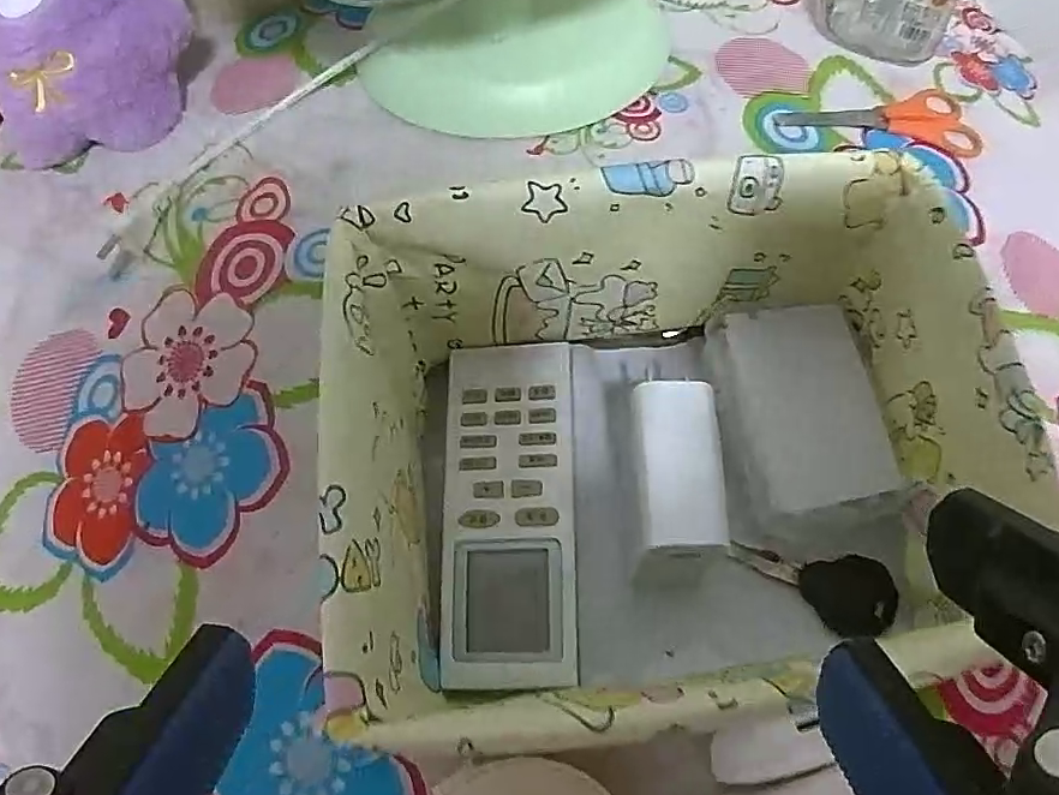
If the white charger and the green fan traded places, would the white charger end up to the right or left of the green fan? Answer: left
A horizontal line sweeps up the photo from the bottom edge. Which of the green fan or the grey remote control does it touch first? Answer: the grey remote control
Suppose the lens is sharp at the distance of the green fan. Is the white charger blurry from being in front of the focus or behind the focus? Answer: in front of the focus
If the green fan and the white charger were accidentally swapped, on which side of the green fan would the white charger then be, left or right? Answer: left
Which thirds line could the black key at pixel 850,593 reach without crossing the centre of the frame: left or right? Answer: right
On a centred gripper, which side is a bumper pad against the black key at pixel 850,593 least needed, right or left? Answer: left
